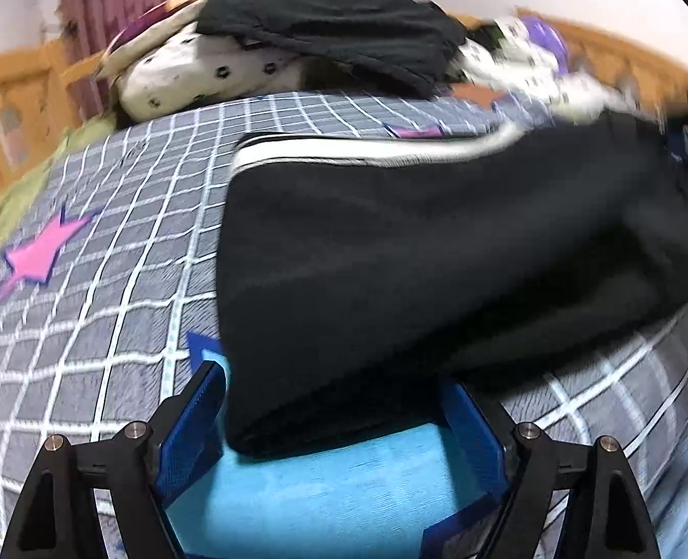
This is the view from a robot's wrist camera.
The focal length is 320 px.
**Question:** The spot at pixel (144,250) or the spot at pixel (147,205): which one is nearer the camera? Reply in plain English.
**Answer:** The nearer one is the spot at pixel (144,250).

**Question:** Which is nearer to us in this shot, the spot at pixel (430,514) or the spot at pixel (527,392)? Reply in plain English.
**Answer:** The spot at pixel (430,514), it seems.

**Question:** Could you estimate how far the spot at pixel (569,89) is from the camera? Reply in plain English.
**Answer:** The spot at pixel (569,89) sits about 31 inches away.

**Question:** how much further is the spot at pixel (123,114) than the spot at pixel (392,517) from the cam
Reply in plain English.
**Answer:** The spot at pixel (123,114) is farther by 18 inches.

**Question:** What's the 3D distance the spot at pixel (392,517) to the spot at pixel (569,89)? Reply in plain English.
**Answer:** About 52 inches.

